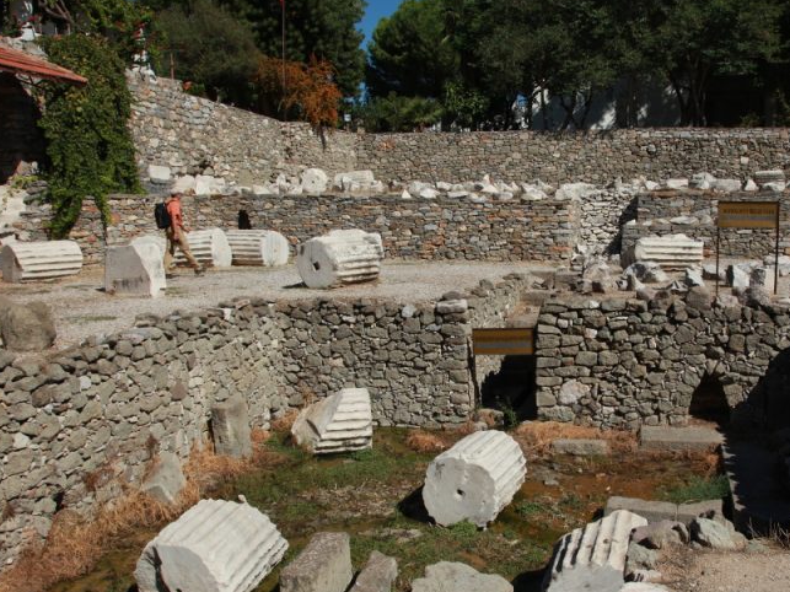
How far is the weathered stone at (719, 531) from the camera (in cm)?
569.5
